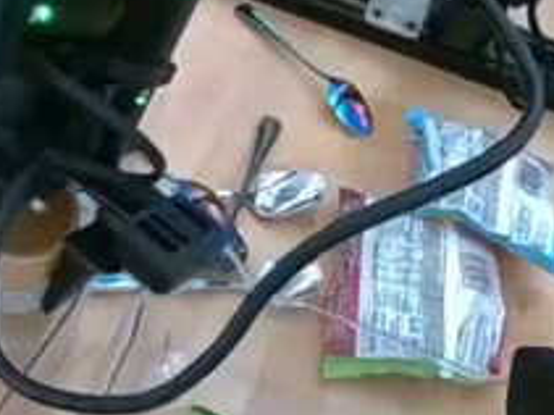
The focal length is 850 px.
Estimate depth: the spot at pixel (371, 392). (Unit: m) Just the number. 0.560
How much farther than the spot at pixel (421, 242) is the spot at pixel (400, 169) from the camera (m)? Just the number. 0.096
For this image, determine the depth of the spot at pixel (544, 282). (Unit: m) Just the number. 0.656
